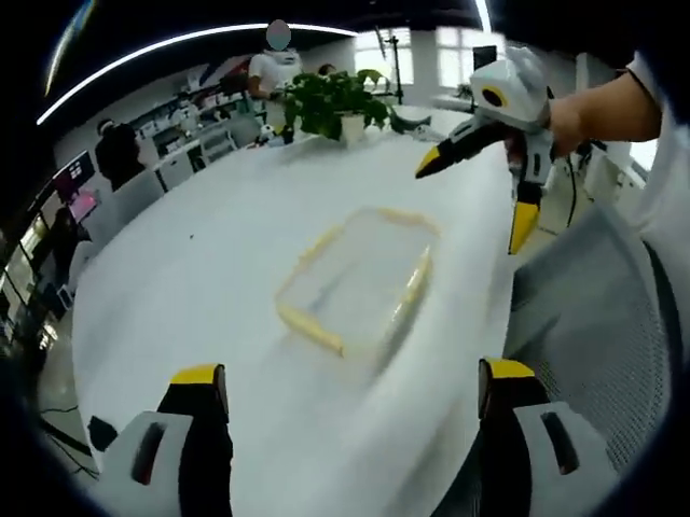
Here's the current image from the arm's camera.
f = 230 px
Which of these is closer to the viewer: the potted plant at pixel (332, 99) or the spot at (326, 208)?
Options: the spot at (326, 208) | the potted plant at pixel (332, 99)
the spot at (326, 208)
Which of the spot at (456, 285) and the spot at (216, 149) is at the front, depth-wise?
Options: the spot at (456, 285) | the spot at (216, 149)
the spot at (456, 285)
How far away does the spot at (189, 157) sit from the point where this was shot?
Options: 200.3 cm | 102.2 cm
200.3 cm
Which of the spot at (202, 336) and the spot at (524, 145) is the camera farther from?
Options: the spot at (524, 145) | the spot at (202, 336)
the spot at (202, 336)
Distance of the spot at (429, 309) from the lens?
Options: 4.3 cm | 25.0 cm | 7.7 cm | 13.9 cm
25.0 cm
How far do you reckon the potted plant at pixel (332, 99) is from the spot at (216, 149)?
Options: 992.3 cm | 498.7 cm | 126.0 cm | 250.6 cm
250.6 cm
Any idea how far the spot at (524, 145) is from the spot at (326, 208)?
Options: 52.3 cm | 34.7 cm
34.7 cm
